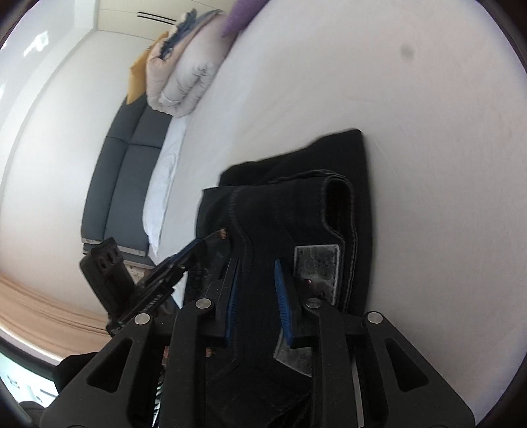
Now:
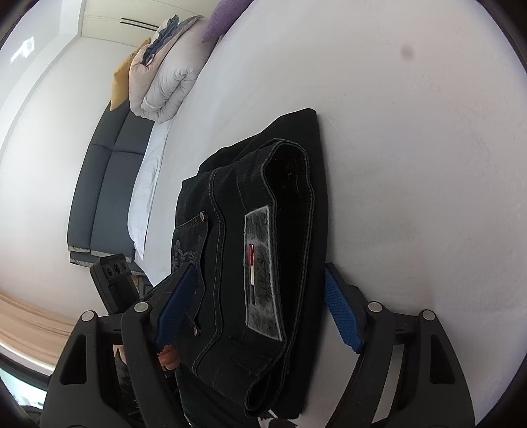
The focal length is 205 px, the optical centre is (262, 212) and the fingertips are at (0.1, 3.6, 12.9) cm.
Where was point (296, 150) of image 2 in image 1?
[344, 186]
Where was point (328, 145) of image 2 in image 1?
[375, 177]
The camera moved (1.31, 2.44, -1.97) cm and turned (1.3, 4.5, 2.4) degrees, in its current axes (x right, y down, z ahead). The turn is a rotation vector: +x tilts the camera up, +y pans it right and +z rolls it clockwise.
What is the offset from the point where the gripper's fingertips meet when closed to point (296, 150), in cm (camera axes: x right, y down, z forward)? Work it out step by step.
In image 1: (344, 186)
Lens distortion: small
Corrected for the turn = (344, 186) rotated by (-1.3, -4.5, -2.4) degrees = (325, 188)
Shift in y = 188 - 150 = 38 px
Pixels from centre = 188 - 212 = -24 px
Depth = (focal length * move down - pixels from centre * move ahead) / shift = (205 * 2.44 - (-24) * (-1.97)) / 38 = (500.2 - 47.28) / 38 = 452.92 / 38 = 11.9 cm
Right of the camera: about 2.1 cm
Down from the camera: about -3.8 cm
From the fingertips = (right, down, depth) - fingertips = (2.1, -3.8, 11.9) - (0.1, 3.6, 12.9) = (2.0, -7.4, -1.0) cm
If I closed now, would that point be between the fingertips? no
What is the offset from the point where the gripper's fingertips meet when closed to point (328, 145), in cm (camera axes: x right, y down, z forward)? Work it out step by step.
In image 1: (375, 177)
Lens distortion: large, but it mostly cancels out here
Corrected for the turn = (375, 177) rotated by (-1.3, -4.5, -2.4) degrees = (353, 179)
Shift in y = 179 - 145 = 34 px
Pixels from centre = 179 - 212 = -33 px
Depth = (focal length * move down - pixels from centre * move ahead) / shift = (205 * 2.44 - (-33) * (-1.97)) / 34 = (500.2 - 65.01) / 34 = 435.19 / 34 = 12.8 cm
Right of the camera: about 4.4 cm
Down from the camera: about -4.6 cm
From the fingertips = (right, down, depth) - fingertips = (4.4, -4.6, 12.8) - (0.1, 3.6, 12.9) = (4.3, -8.2, -0.1) cm
If I closed now, would that point be between the fingertips? no
